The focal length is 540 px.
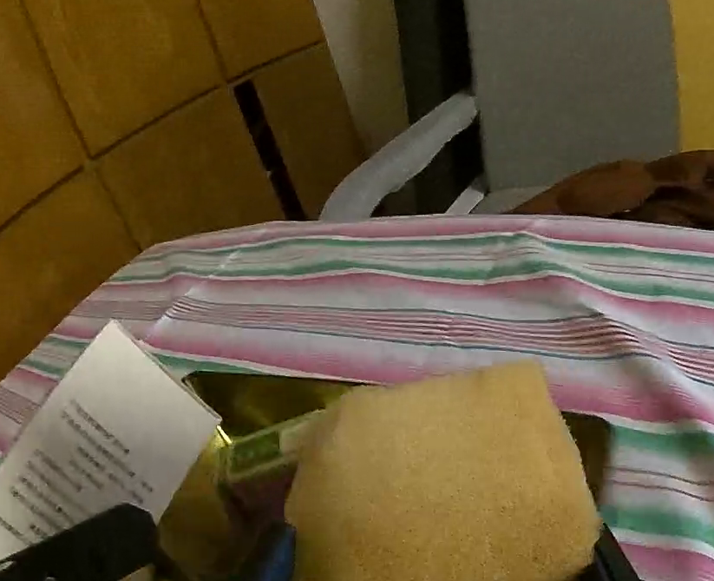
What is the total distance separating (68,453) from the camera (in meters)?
0.14

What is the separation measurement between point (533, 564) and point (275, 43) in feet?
4.32

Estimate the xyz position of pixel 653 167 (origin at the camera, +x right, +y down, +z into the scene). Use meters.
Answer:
(0.363, -0.171, 0.589)

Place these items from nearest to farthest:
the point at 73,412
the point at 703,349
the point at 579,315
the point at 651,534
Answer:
1. the point at 73,412
2. the point at 651,534
3. the point at 703,349
4. the point at 579,315

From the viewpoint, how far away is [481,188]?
105.1 cm

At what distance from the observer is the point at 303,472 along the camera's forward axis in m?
0.12

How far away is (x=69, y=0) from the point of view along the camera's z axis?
2.505 feet

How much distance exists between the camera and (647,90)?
29.37 inches

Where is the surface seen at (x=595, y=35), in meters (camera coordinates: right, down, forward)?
(0.376, -0.451, 0.766)

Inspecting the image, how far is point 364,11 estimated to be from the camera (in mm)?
1261

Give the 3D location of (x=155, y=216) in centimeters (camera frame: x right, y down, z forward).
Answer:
(-39.0, -15.3, 98.1)

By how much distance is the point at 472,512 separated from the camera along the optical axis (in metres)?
0.10

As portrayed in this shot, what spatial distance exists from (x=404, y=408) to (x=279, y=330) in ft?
1.05

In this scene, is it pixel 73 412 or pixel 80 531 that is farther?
pixel 73 412

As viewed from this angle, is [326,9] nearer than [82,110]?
No

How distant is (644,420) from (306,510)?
195mm

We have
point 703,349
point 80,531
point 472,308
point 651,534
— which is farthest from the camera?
point 472,308

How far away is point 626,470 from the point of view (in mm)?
216

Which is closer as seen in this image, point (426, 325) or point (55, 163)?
point (426, 325)

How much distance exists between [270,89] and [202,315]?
0.85 meters

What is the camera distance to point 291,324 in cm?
43.9

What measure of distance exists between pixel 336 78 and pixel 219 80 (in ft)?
1.37

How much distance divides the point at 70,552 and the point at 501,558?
0.11 meters
